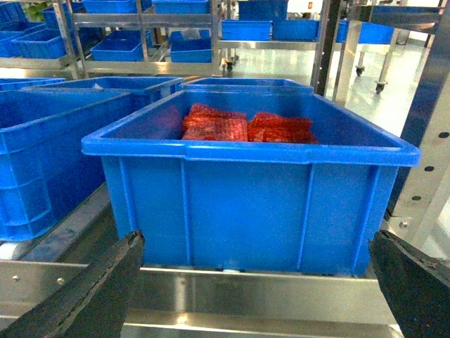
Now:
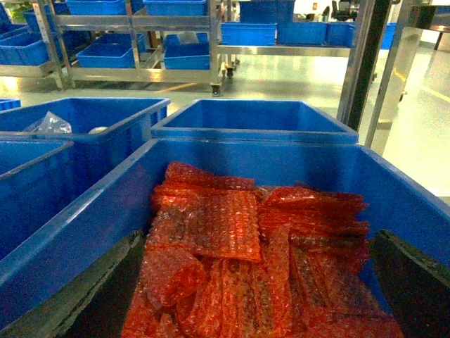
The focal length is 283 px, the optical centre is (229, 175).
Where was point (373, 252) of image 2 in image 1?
on the gripper
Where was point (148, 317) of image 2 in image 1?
hidden
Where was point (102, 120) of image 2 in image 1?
hidden
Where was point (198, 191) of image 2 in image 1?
[211, 119]
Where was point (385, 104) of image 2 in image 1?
[343, 76]
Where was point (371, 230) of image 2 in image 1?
[314, 137]
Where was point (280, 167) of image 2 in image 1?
[263, 109]
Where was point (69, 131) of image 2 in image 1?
hidden
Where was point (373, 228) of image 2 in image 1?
[315, 135]
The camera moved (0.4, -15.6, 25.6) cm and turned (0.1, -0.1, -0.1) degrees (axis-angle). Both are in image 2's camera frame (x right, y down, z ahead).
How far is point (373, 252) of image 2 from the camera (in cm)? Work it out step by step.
Same point in image 1: it moves with the camera, so can't triangulate
Depth by eye ≈ 10.1 cm
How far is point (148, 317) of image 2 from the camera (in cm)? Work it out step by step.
Same point in image 1: hidden, so can't triangulate
Depth by eye ≈ 23.0 cm
